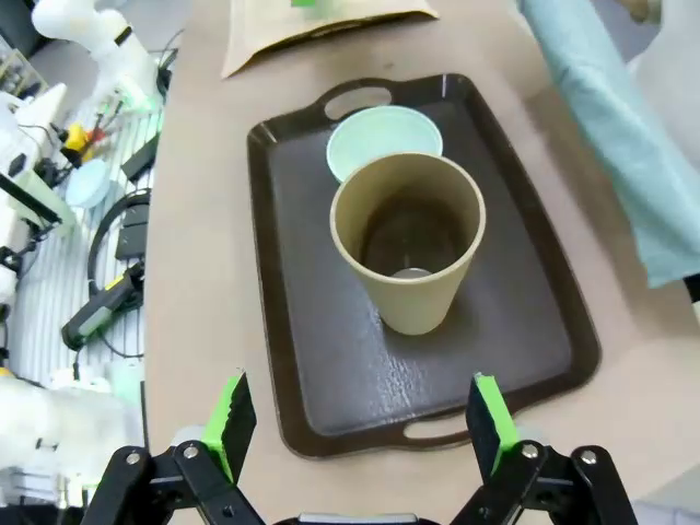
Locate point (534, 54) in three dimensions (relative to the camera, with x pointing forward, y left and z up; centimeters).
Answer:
(47.4, -25.9, 31.4)

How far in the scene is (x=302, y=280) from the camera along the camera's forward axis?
39.1 centimetres

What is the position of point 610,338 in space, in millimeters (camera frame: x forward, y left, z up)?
(314, -238, -62)

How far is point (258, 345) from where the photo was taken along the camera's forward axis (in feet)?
1.234

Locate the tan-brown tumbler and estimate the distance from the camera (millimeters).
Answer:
(411, 252), 331 millimeters

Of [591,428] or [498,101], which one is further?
[498,101]

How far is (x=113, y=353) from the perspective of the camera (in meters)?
0.564

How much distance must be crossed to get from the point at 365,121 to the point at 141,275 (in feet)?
1.412

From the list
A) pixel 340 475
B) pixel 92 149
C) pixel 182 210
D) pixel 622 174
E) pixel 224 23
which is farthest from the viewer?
pixel 92 149

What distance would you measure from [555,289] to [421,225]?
151 mm

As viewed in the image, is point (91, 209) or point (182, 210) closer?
point (182, 210)

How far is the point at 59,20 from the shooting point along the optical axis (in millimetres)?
492

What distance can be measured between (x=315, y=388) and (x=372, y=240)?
14.7cm

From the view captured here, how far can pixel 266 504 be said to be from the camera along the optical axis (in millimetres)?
312

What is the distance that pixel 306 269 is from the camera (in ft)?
1.297

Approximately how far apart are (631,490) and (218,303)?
449mm

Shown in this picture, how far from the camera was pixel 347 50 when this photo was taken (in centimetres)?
53.1

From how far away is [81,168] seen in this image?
2.263ft
